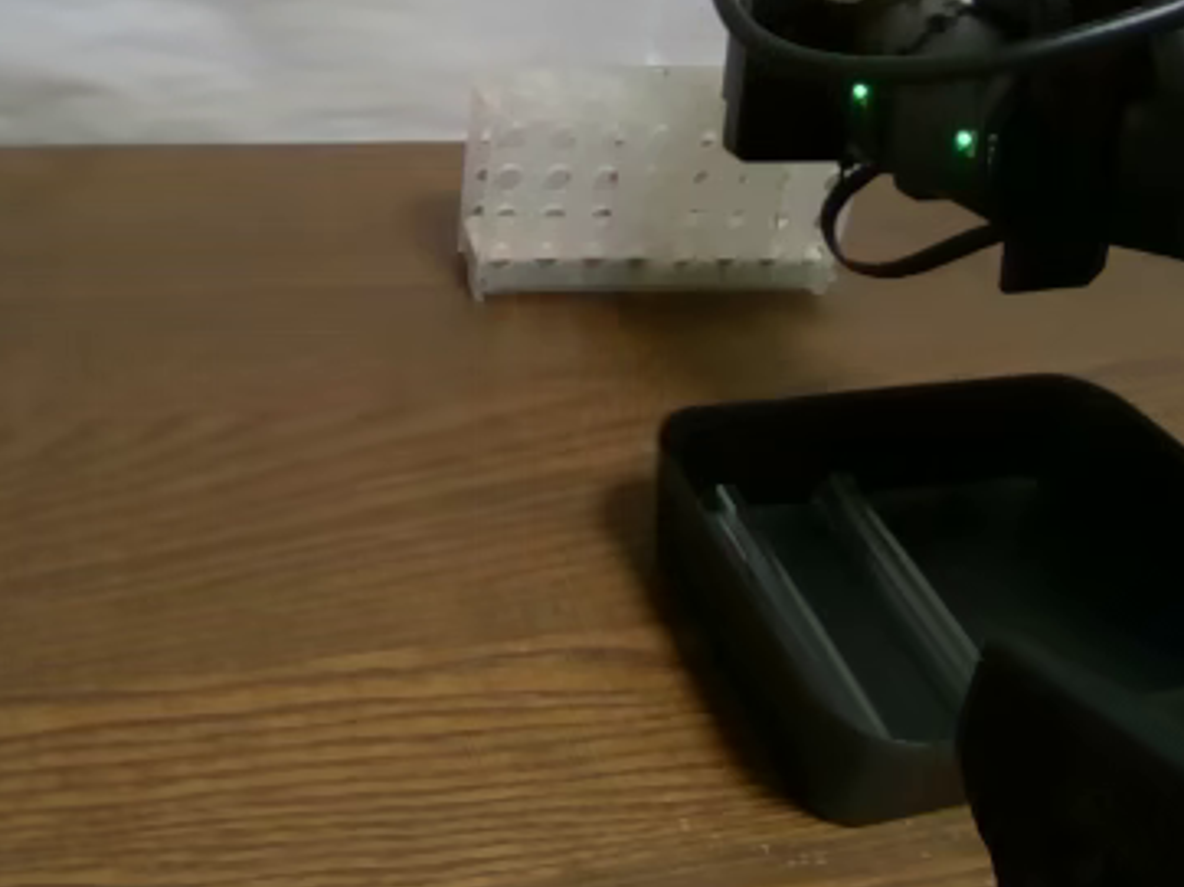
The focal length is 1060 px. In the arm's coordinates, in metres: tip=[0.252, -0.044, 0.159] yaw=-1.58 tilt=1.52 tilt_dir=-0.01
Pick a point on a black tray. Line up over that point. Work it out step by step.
Black tray: at (1044, 525)
Spot straight below the gripper: below the picture
Gap right in the picture ≈ 0.218 m
Gap up in the picture ≈ 0.241 m
Picture right, in the arm's axes = (cos(yaw), sin(yaw)) = (cos(-1.58), sin(-1.58)) = (-0.009, -1.000)
Picture up, in the arm's axes = (-sin(yaw), cos(yaw)) = (1.000, -0.009)
Move = gap right × picture right + gap up × picture up = 0.218 × (-0.009, -1.000) + 0.241 × (1.000, -0.009) = (0.239, -0.220) m
Target = tip + move = (0.252, -0.044) + (0.239, -0.220) = (0.491, -0.264) m
Distance to move = √(0.239² + (-0.220)²) = 0.325 m
Lined up before the move (within 0.02 m)? 0.325 ≥ 0.02, so no
